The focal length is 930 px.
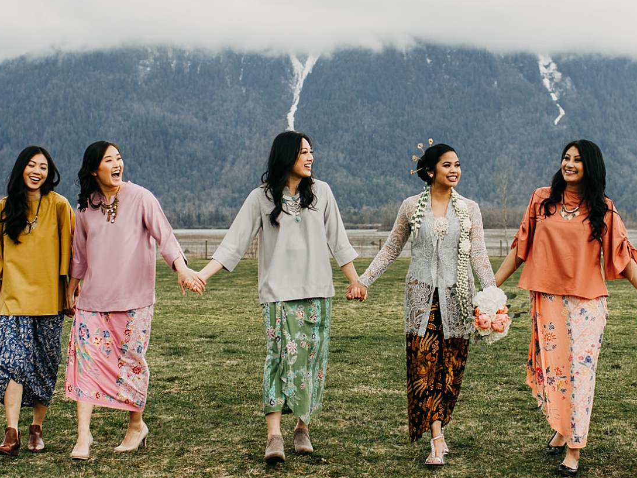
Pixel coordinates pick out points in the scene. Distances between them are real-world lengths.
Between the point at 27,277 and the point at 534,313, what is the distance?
3.42m

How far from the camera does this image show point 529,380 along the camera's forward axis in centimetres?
634

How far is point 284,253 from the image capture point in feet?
20.5

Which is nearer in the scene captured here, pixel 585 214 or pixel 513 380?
pixel 585 214

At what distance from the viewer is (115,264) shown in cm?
635

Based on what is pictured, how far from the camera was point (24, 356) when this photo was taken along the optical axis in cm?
640

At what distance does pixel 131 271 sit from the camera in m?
6.37

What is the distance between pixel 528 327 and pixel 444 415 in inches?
287

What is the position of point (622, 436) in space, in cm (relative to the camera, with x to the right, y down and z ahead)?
(219, 142, 666)

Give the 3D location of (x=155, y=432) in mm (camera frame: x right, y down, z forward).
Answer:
(-1184, 1413, 6957)

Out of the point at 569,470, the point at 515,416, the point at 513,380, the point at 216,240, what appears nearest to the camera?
the point at 569,470

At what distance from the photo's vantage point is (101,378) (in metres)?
6.39

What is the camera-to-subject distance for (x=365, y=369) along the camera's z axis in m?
9.64

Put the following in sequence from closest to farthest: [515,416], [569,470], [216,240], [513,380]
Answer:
[569,470] → [515,416] → [513,380] → [216,240]

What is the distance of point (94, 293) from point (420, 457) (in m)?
2.44

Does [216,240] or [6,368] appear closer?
[6,368]

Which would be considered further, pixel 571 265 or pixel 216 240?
pixel 216 240

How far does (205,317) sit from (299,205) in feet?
27.5

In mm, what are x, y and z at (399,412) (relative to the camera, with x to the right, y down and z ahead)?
(656, 1402, 7565)

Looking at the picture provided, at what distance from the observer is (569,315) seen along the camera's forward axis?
19.6 ft

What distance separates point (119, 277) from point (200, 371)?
3.39 meters

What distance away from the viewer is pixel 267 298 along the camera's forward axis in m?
6.24

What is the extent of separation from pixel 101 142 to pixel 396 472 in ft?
10.0
